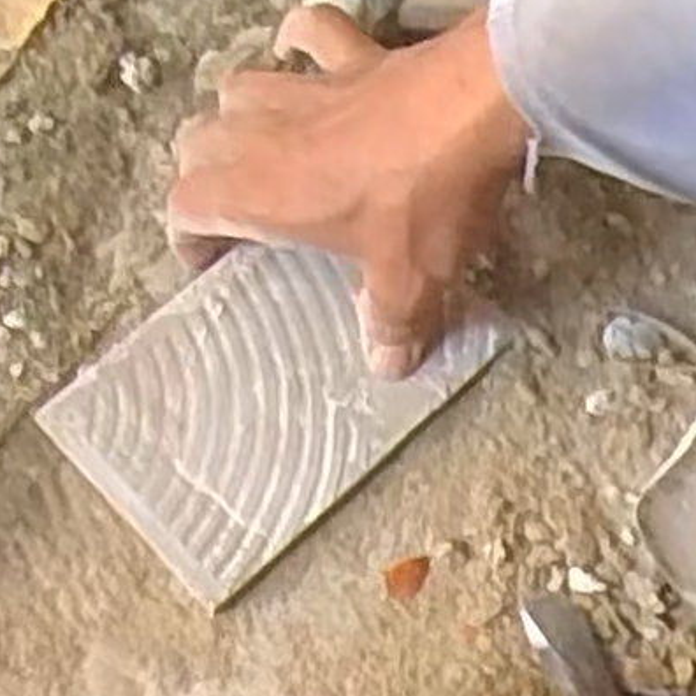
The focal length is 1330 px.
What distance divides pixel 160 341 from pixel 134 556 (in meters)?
0.078

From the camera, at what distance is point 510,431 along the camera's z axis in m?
0.476

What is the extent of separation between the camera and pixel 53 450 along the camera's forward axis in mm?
474

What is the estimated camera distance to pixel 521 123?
37.5cm

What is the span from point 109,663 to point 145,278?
0.145 m

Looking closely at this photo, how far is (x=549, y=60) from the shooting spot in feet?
1.170

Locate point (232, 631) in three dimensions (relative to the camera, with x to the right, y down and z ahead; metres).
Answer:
(-0.039, 0.097, 0.450)

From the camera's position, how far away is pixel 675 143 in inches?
15.12

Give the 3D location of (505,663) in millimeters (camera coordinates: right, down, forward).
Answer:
(53, 106, 442)

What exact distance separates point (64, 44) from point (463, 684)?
0.971ft

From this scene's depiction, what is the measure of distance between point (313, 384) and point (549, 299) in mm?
94

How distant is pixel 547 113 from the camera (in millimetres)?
370

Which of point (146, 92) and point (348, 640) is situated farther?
point (146, 92)

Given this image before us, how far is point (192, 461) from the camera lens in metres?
0.464

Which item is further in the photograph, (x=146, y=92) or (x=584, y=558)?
(x=146, y=92)

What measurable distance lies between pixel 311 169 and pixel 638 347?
0.144 metres

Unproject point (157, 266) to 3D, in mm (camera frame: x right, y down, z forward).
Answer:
(-72, -30, 504)

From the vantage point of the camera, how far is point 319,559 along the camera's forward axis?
1.511 ft

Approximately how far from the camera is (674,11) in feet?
1.121

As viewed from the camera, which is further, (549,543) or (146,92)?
(146,92)

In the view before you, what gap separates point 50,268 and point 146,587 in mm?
129
